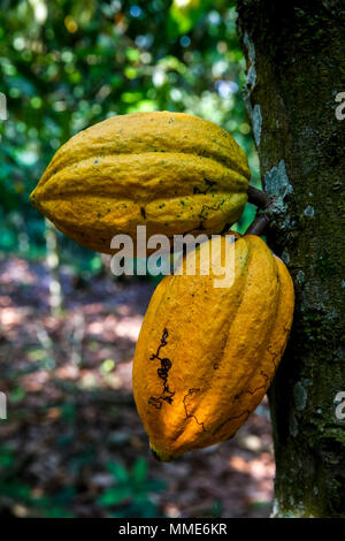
depth of the yellow cacao pod located at (x=212, y=350)
Roughly 38.9 cm.
Guess the length of the yellow cacao pod located at (x=212, y=350).
Roughly 17.0 cm.
Measure the width of the yellow cacao pod located at (x=212, y=350) from the image.
Roughly 10.2 cm.
